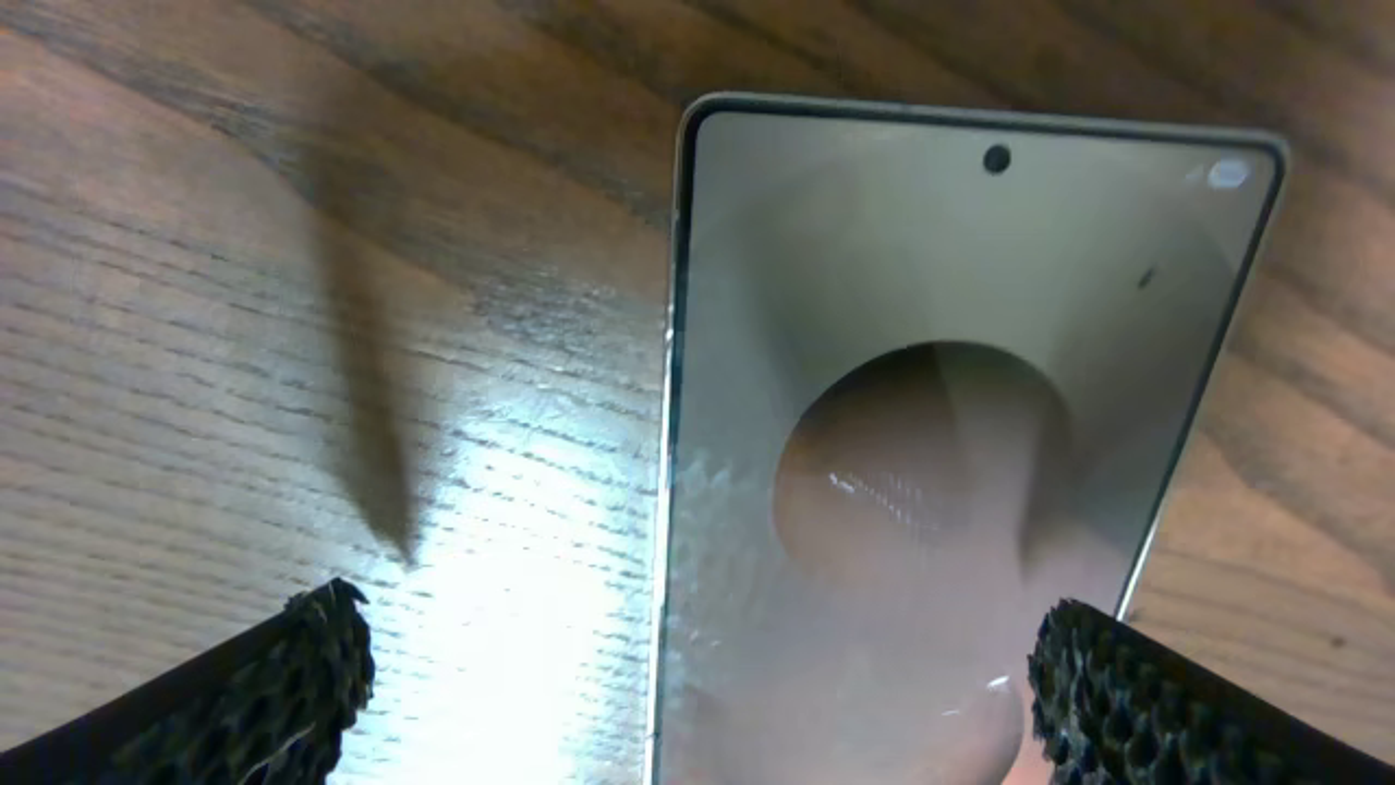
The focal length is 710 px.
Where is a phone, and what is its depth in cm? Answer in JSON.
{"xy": [962, 271], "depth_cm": 9.0}
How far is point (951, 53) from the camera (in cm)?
8.8
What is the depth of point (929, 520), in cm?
10.5
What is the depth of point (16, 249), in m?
0.086
